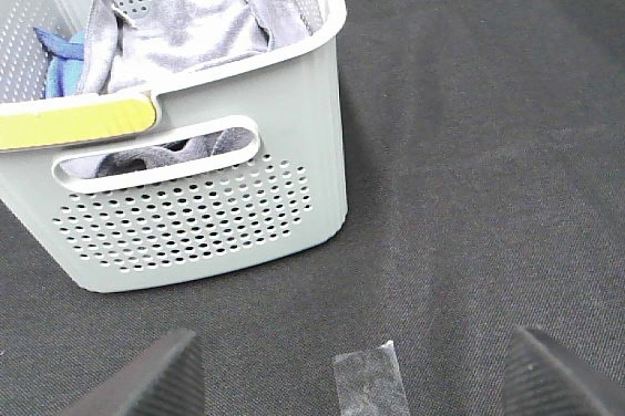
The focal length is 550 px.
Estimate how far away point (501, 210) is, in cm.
46.6
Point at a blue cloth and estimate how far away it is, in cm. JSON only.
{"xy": [61, 50], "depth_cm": 51.2}
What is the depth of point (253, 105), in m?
0.32
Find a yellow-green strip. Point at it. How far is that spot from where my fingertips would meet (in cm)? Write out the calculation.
Where the fingertips would meet: at (352, 368), depth ≈ 12.1 cm
Yellow-green strip: at (78, 122), depth ≈ 29.2 cm
Ahead = object depth − fingertip depth = 29.2 − 12.1 = 17.1 cm
Right of the fingertips ≈ -14.5 cm
Down from the fingertips ≈ -8.6 cm
Straight-line distance = √(ahead² + right² + down²) = √(17.1² + (-14.5)² + (-8.6)²) = 24.0 cm
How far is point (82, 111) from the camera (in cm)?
28.8
